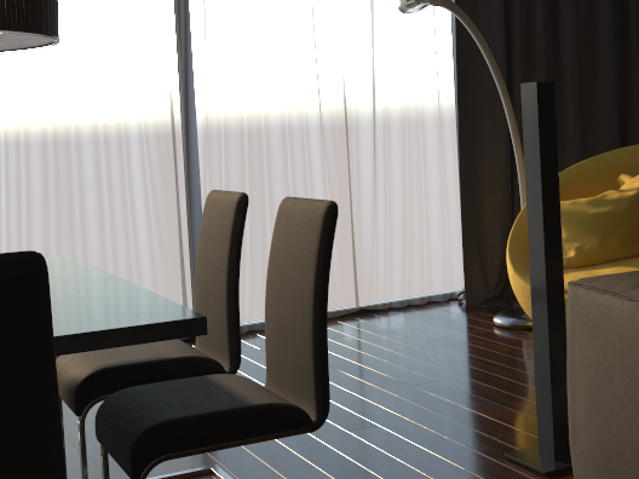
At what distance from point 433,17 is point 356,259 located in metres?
1.62

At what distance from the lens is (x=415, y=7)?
4.71m

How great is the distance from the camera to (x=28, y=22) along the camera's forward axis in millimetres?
2643

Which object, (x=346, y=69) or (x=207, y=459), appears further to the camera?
(x=346, y=69)

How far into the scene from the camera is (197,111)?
6.02 meters

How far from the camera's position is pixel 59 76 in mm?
5680

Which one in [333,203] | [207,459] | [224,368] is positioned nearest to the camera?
[333,203]

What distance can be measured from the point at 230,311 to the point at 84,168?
8.84ft

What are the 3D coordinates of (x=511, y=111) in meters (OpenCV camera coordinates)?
(1.05, -0.70, 5.73)

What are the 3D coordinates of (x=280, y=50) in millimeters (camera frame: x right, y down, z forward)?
(-227, -1103, 6204)

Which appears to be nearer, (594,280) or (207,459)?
(594,280)

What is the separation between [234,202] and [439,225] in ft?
11.8

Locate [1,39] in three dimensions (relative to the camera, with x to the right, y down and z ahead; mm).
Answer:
(-809, -516, 2810)

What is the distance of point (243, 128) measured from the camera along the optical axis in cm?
614

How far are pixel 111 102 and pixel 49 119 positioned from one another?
35 cm

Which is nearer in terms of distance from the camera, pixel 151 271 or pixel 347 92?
pixel 151 271

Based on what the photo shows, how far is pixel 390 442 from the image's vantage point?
12.9 ft

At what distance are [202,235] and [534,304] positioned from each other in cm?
113

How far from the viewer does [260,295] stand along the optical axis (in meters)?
6.29

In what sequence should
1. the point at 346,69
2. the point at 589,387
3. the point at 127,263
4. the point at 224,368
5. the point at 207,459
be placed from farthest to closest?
the point at 346,69 → the point at 127,263 → the point at 207,459 → the point at 224,368 → the point at 589,387

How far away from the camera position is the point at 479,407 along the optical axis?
170 inches

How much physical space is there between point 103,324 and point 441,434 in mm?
1965

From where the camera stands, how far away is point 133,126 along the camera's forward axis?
5865 mm
